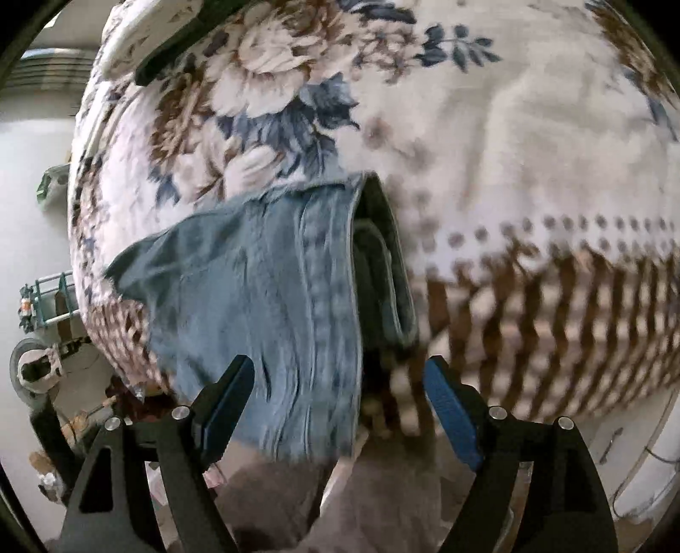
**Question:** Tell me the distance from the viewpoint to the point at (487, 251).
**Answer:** 16.7 cm.

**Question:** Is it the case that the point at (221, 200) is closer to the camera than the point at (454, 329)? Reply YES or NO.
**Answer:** NO.

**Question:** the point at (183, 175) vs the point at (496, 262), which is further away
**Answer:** The point at (183, 175).

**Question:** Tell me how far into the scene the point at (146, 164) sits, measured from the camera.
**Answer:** 28.3 cm.

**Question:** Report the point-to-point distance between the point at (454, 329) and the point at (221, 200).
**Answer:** 25.0 cm.

